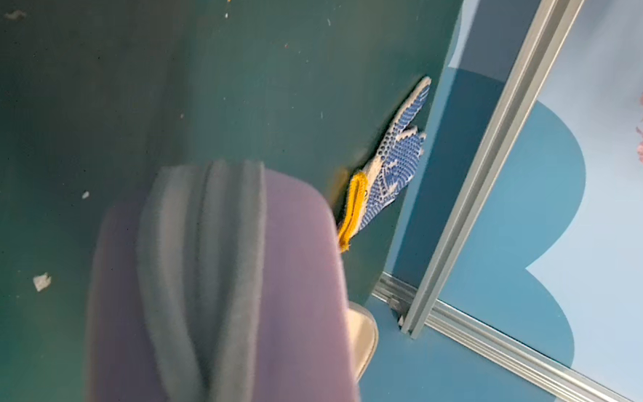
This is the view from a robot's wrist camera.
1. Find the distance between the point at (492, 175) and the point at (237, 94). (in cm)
About 41.4 cm.
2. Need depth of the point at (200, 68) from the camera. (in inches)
About 6.7 in.
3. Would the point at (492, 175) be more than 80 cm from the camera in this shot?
Nope.
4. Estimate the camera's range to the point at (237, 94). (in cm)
About 19.7 cm.
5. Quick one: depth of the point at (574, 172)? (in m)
About 0.578 m.
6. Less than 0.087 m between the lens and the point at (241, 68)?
Nope.
